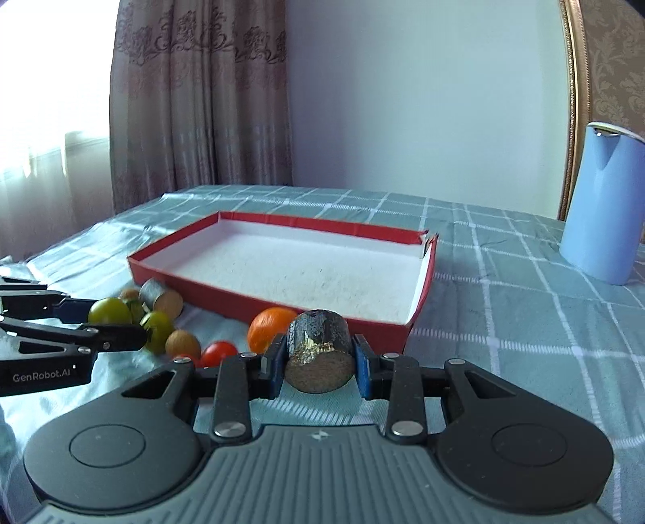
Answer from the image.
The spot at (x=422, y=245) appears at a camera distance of 0.356 meters.
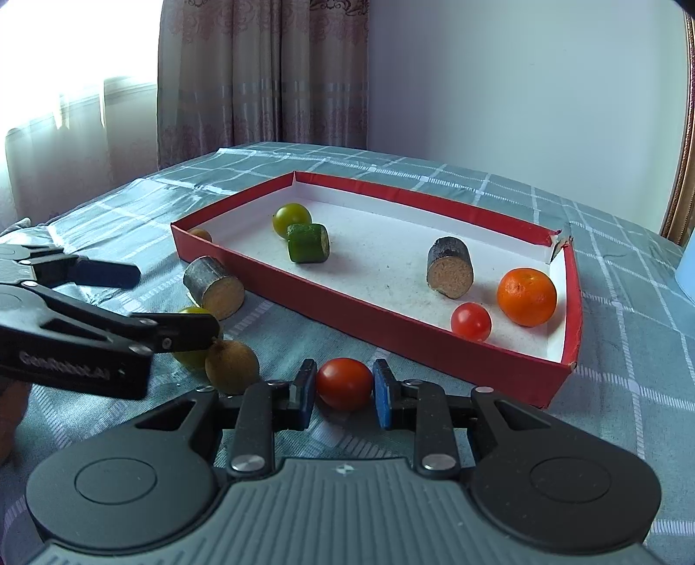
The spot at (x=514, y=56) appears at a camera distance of 0.764 meters.
